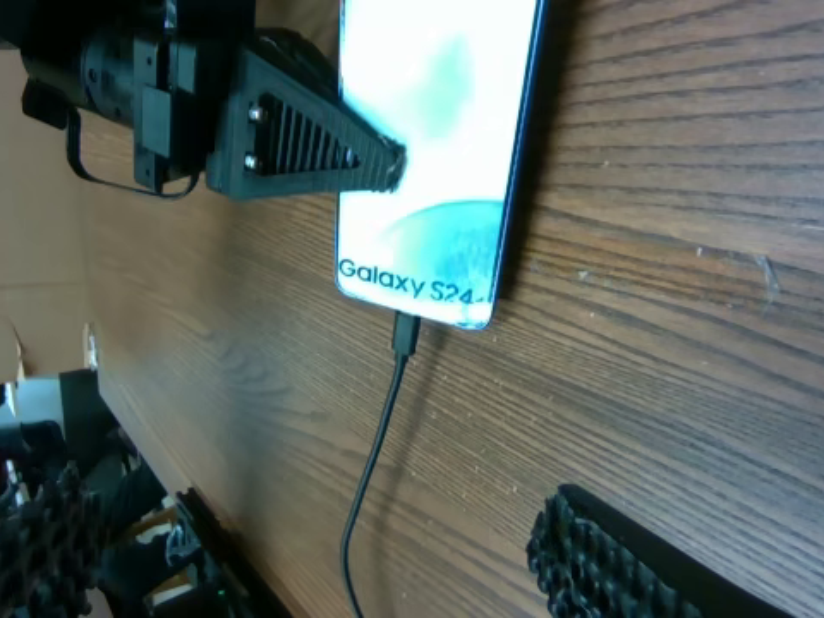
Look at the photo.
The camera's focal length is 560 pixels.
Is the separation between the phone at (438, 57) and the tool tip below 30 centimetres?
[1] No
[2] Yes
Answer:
[2]
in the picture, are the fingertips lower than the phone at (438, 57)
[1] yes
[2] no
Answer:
[1]
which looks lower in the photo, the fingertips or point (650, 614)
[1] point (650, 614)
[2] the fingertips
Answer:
[1]
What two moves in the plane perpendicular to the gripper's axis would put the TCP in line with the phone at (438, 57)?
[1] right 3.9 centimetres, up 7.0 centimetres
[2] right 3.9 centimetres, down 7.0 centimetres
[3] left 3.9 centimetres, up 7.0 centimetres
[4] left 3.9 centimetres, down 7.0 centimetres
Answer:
[1]
